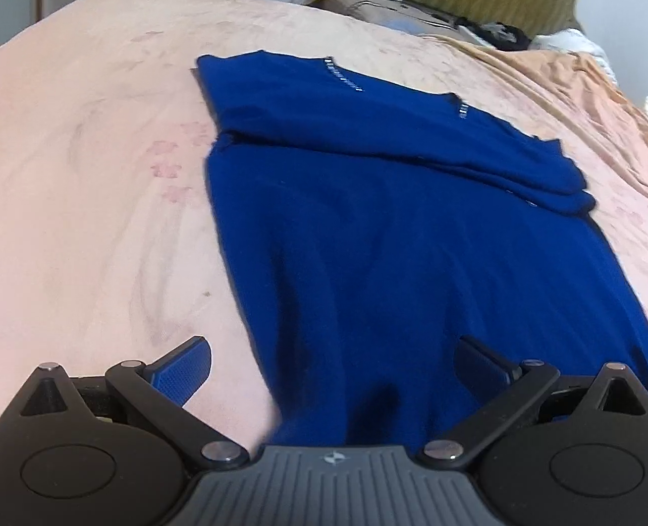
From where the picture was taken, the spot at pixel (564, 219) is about 34.8cm away.
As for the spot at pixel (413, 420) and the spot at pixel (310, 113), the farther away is the spot at pixel (310, 113).
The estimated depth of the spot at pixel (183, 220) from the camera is 21.3cm.
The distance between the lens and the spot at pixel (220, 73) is 31.9cm.
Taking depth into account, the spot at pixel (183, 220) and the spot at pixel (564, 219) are 36.8cm apart.
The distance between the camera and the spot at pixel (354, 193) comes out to 26.8cm.
